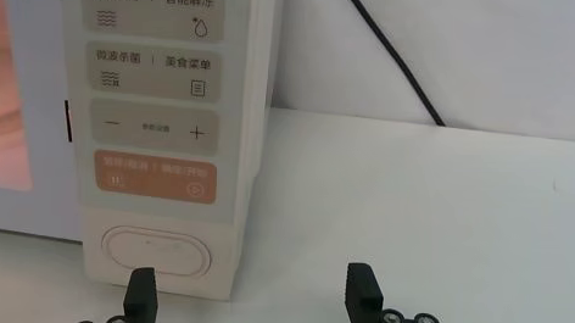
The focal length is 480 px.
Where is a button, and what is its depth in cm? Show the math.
Location: (178, 255)
Edge pixels: (103, 243), (209, 259)
Apparent size = sqrt((209 - 103)^2 + (259 - 243)^2) = 107 px
Real size ≈ 5.5 cm
Depth = focal length * real size / apparent size = 480 * 5.5 / 107 = 24.7 cm
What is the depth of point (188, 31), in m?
0.189
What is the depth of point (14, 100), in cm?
37.9
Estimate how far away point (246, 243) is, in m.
0.318
